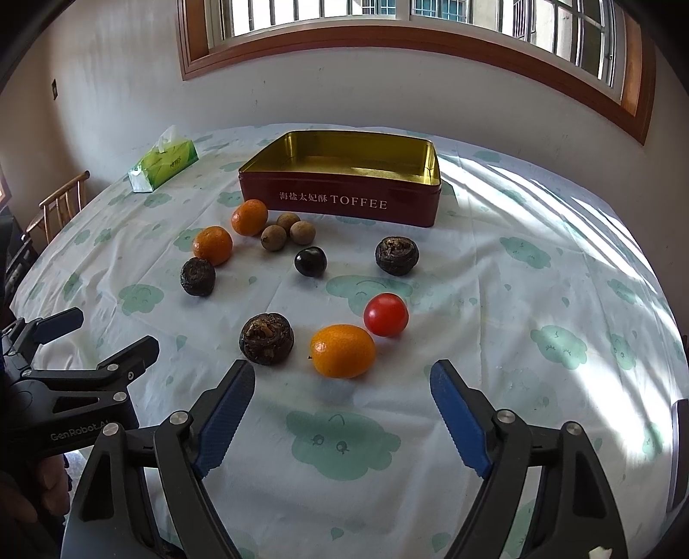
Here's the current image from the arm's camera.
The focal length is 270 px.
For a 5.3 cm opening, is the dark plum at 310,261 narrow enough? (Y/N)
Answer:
Y
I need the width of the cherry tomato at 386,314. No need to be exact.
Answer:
3 cm
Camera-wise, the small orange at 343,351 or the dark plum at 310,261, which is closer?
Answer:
the small orange
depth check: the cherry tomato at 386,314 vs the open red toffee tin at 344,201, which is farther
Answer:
the open red toffee tin
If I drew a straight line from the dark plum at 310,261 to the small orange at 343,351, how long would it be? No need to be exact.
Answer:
9 cm
